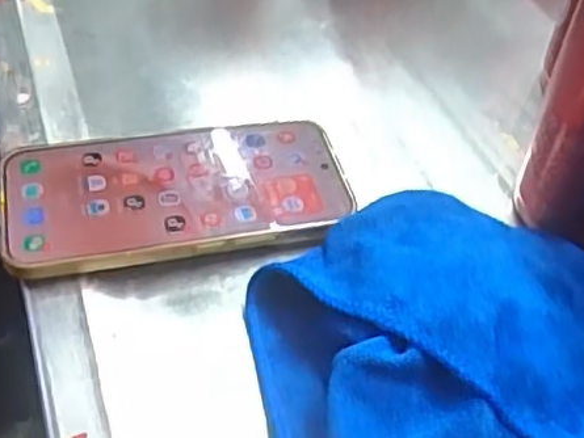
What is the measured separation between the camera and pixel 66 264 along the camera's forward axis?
0.324 metres

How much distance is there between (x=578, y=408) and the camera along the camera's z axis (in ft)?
0.957

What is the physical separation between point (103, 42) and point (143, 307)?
19.8 centimetres

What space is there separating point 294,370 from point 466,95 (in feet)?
0.677

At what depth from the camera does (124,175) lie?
0.358 m

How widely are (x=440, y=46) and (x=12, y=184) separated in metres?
0.260

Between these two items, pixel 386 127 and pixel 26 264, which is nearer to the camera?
pixel 26 264

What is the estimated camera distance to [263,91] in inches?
17.09

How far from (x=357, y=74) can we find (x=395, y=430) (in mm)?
231

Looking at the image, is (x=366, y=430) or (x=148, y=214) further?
(x=148, y=214)

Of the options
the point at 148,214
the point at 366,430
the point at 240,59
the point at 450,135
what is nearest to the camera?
the point at 366,430

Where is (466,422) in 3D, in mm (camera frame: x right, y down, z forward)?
(62, 73, 277)

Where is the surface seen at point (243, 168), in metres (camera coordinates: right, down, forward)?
(-0.023, -0.024, 0.369)

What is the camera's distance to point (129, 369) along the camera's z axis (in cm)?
33.1

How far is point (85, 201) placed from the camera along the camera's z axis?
1.133 ft

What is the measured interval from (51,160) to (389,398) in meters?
0.194

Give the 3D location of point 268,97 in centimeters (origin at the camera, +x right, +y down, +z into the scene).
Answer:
(-1.3, -6.8, 42.9)

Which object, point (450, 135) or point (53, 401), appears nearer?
point (53, 401)

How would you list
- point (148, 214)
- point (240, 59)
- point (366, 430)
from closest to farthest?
point (366, 430) → point (148, 214) → point (240, 59)

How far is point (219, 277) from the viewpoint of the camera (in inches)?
13.40

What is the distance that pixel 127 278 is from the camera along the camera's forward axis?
0.337 meters

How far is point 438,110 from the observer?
0.423 meters

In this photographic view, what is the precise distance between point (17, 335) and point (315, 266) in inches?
36.41
